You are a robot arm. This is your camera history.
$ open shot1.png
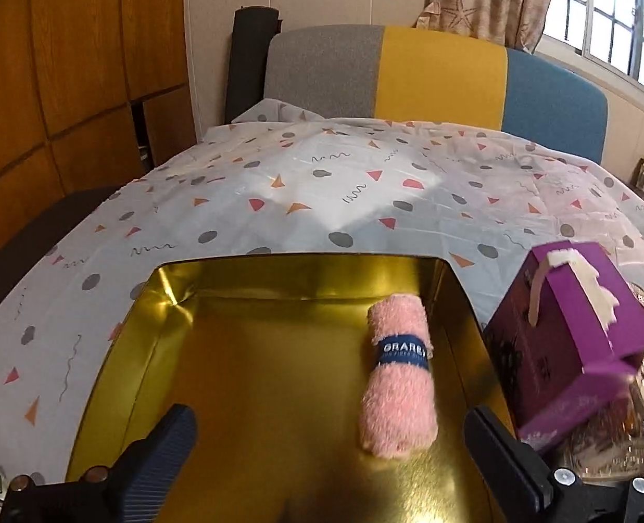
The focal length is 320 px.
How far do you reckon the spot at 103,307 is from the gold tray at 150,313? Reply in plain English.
The distance is about 4.3 inches.
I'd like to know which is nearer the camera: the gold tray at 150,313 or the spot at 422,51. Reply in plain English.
I'd say the gold tray at 150,313.
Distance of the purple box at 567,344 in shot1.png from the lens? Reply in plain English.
The camera is 5.0 inches from the purple box at 567,344 in shot1.png.
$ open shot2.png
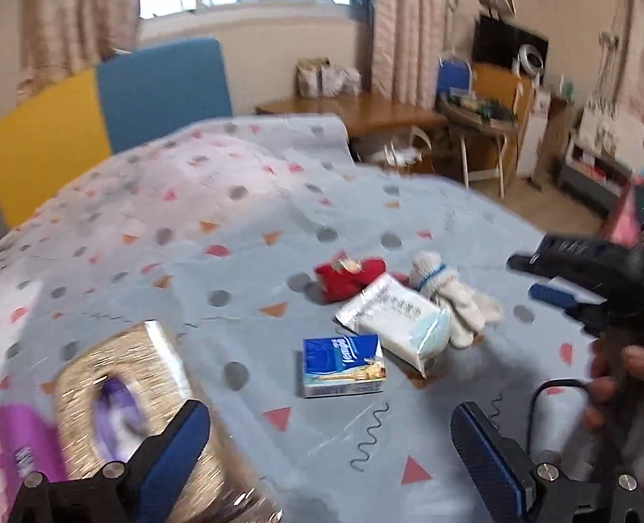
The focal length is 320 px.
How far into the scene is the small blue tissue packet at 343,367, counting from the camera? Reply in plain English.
Maybe 10.8 inches.
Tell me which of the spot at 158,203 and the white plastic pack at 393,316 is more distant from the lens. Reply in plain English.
The spot at 158,203, it's more distant.
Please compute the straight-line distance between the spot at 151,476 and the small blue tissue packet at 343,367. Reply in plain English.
Close to 8.9 inches.
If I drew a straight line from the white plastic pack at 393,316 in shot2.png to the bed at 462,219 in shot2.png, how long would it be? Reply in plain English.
I'd say 11.5 inches.
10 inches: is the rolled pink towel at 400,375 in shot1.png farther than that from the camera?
No
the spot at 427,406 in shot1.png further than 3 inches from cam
Yes
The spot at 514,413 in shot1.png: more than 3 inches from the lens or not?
Yes
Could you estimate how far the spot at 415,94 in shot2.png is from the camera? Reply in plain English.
Roughly 51.3 inches.
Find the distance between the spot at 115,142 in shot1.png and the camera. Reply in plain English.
I'd estimate 36.5 inches.
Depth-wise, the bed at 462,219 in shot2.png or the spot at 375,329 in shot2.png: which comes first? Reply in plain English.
The spot at 375,329 in shot2.png is nearer the lens.
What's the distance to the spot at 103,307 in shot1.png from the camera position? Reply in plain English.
Close to 12.2 inches.
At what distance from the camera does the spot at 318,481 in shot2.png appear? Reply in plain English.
Somewhere near 8.4 inches.
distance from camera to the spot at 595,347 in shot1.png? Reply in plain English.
It's 4.4 inches away.
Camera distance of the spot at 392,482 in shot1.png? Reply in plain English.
Maybe 6.6 inches.
